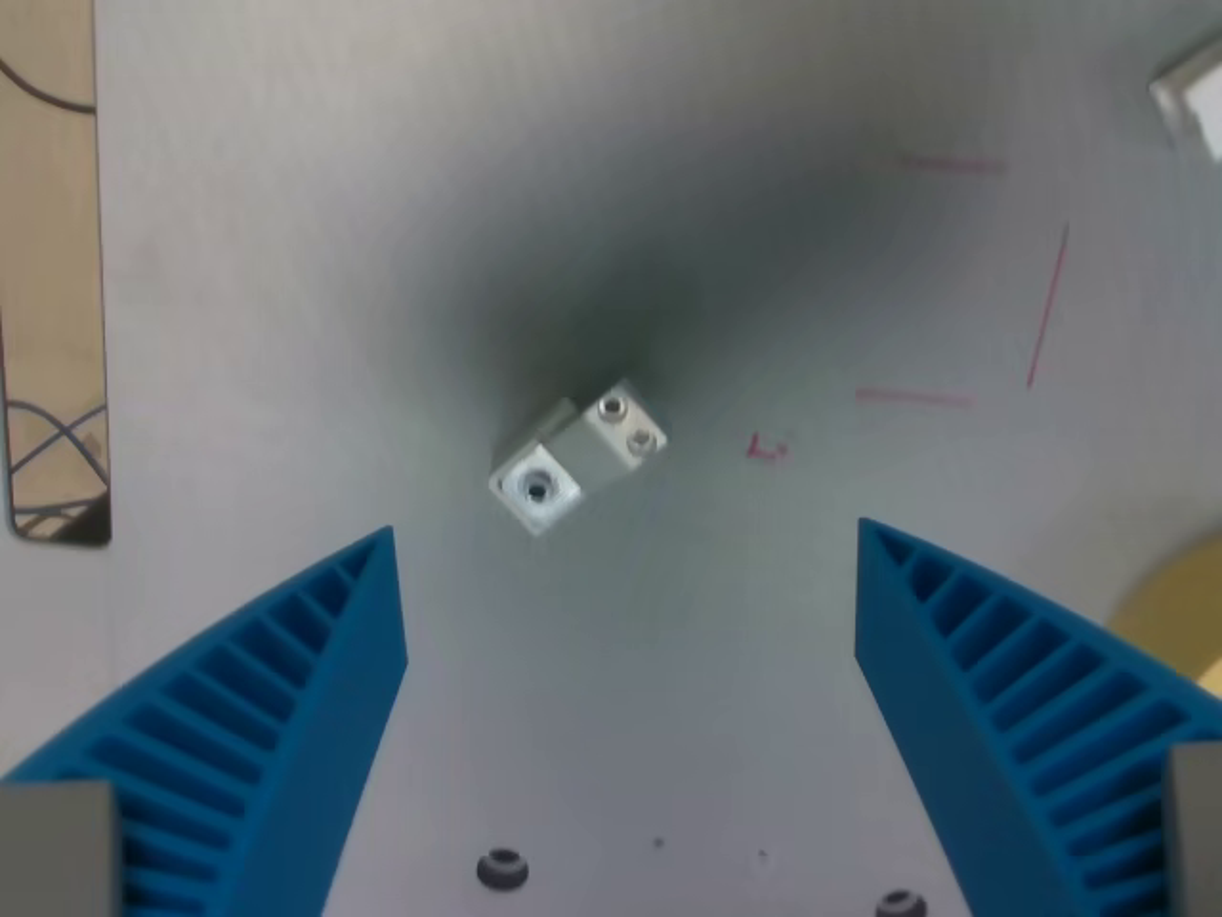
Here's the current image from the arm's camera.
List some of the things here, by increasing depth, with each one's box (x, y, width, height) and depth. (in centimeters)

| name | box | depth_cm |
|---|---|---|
| silver metal bracket | [489, 380, 179, 155] | 32.1 |
| yellow round object | [1109, 539, 113, 158] | 35.3 |

